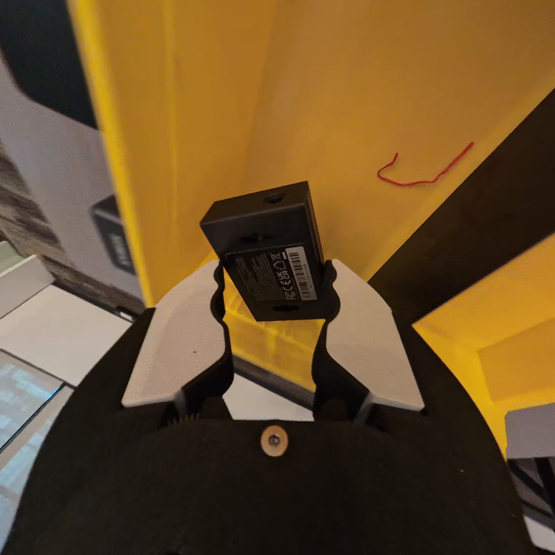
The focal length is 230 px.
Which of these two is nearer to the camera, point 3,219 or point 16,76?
point 16,76

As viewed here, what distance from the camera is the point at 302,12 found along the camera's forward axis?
0.113 metres

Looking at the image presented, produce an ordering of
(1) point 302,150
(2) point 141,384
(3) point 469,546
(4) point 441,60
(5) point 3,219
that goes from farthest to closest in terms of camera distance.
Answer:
(5) point 3,219
(1) point 302,150
(4) point 441,60
(2) point 141,384
(3) point 469,546

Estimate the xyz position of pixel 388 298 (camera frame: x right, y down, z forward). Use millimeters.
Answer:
(73, 13, 152)

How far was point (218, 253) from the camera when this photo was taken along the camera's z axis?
124mm

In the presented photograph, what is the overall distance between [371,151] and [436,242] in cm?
6.7

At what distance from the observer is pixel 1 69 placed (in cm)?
19.5

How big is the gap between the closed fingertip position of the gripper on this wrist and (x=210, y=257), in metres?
0.076

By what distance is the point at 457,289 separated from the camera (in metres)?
0.100

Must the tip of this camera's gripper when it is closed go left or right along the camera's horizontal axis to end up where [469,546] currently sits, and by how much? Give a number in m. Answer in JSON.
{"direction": "right", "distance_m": 0.032}

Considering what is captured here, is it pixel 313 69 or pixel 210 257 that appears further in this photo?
pixel 210 257

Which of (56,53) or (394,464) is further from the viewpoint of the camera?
(56,53)

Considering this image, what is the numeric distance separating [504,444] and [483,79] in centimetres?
24.2

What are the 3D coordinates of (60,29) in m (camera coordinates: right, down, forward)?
(-0.147, -0.168, 0.158)

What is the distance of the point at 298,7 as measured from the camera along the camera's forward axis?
0.113 metres

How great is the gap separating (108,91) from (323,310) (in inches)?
5.21

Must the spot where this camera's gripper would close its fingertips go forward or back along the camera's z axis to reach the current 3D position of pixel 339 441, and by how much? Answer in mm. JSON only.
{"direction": "back", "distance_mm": 94}

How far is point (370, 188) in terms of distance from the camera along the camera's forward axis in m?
0.156

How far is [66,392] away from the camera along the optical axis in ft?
6.856

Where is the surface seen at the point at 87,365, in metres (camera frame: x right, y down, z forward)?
(-1.811, 0.839, 2.218)

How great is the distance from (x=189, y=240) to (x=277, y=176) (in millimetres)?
80

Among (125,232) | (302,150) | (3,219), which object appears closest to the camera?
(302,150)

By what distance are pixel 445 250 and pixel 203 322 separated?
12.2 cm

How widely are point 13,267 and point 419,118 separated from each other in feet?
10.827

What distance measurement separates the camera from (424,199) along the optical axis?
14.9 cm

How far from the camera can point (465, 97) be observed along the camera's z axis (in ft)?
0.375

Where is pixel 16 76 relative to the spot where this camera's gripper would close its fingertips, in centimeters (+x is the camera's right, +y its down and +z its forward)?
(-21.6, -15.9, 5.0)
